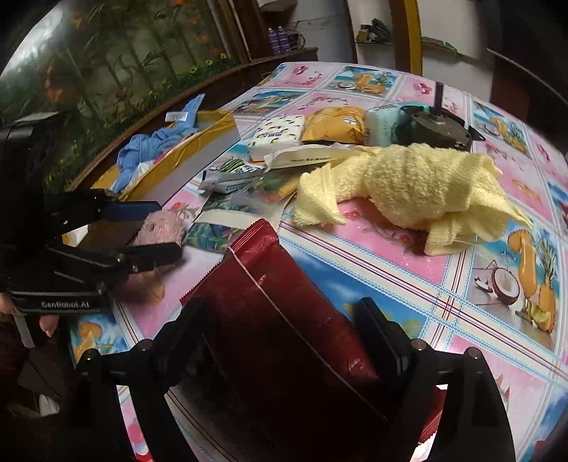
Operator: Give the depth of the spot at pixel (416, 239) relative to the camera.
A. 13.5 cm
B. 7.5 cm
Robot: A
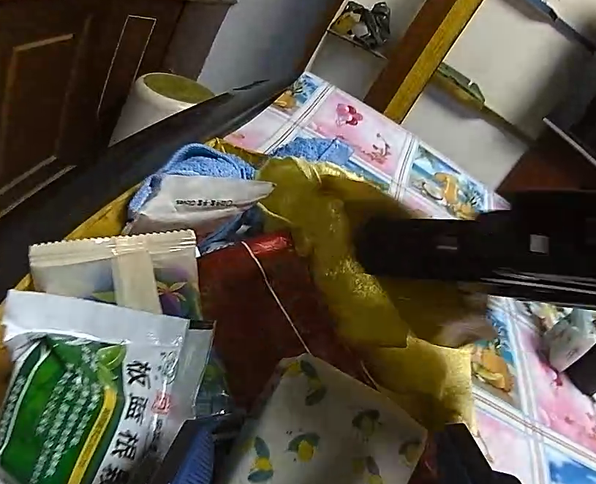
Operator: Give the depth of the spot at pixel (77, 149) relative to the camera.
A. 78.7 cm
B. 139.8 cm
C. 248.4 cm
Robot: B
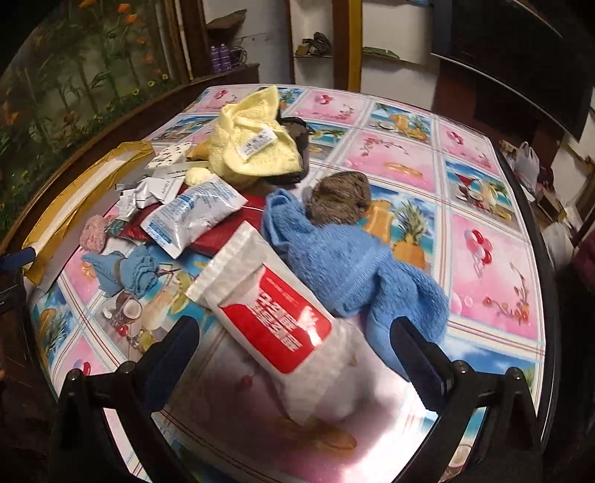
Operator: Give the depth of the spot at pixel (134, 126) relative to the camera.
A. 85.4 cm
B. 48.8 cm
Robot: A
